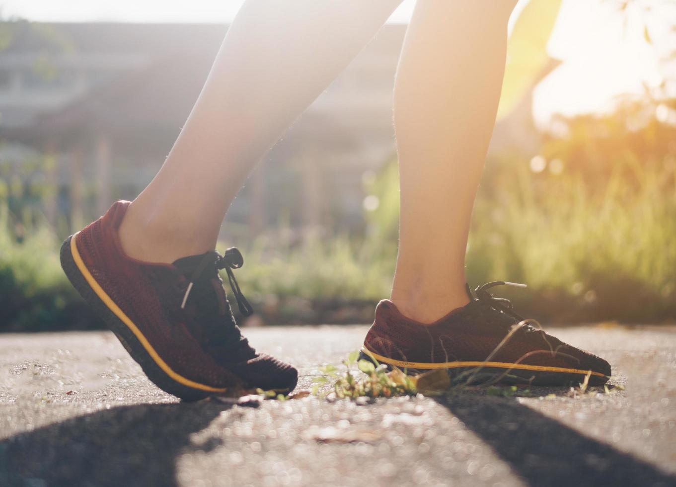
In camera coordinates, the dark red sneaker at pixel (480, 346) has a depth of 42.0 inches.
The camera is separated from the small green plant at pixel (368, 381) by 39.4 inches.
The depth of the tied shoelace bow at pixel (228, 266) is 41.7 inches.
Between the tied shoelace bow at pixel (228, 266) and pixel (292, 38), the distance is 9.8 inches.
